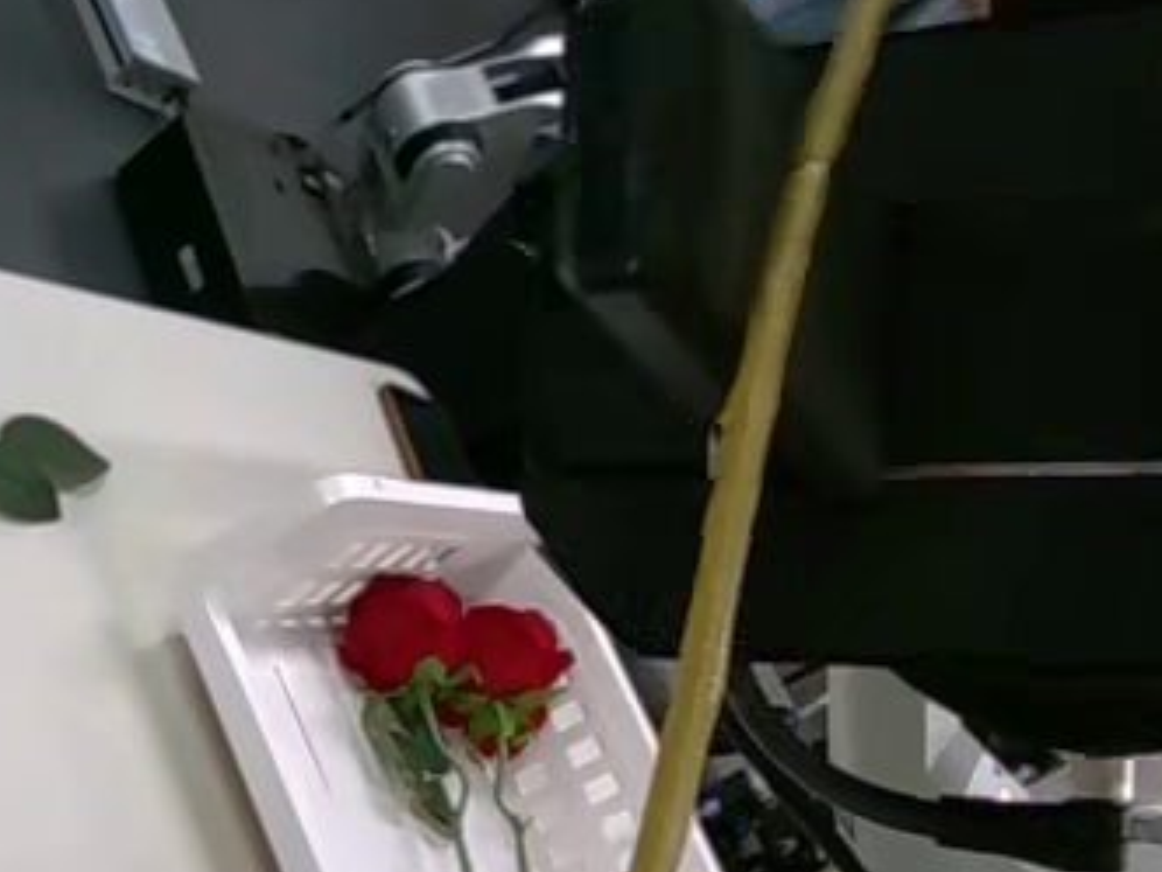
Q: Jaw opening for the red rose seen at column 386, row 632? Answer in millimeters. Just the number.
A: 68
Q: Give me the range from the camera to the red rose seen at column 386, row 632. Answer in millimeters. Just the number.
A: 782
